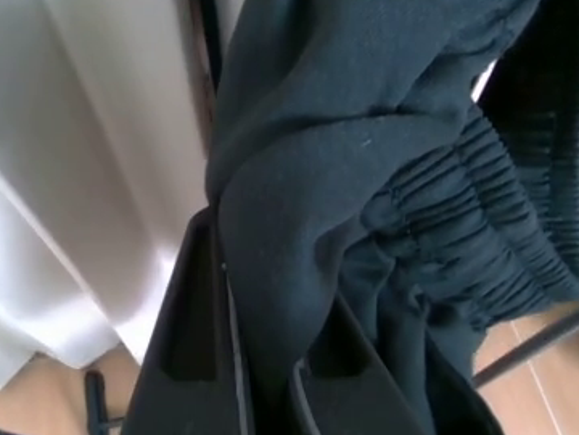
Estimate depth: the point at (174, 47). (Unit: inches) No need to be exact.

Depth: 16 in.

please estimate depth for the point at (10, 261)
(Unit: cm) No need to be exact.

63 cm, roughly.

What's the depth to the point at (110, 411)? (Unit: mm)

Roughly 1109 mm from the viewpoint.

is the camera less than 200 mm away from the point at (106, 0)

nope

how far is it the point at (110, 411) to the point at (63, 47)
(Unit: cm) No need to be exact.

It's about 93 cm.

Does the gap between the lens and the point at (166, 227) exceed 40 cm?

yep

